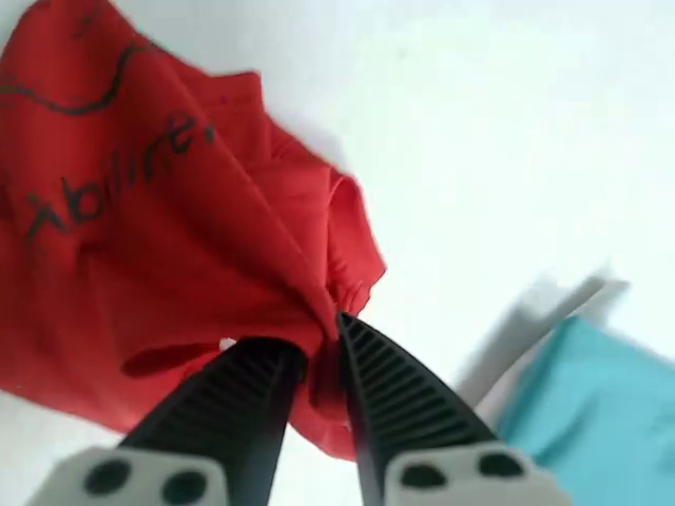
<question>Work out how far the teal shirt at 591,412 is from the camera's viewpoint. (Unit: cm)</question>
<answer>about 22.0cm</answer>
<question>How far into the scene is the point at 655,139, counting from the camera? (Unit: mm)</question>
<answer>about 251mm</answer>
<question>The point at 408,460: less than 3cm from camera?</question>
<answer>no</answer>
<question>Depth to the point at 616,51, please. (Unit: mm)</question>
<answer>about 241mm</answer>
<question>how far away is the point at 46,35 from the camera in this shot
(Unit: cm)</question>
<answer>about 17.1cm</answer>
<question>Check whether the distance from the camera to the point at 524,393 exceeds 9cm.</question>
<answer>yes</answer>
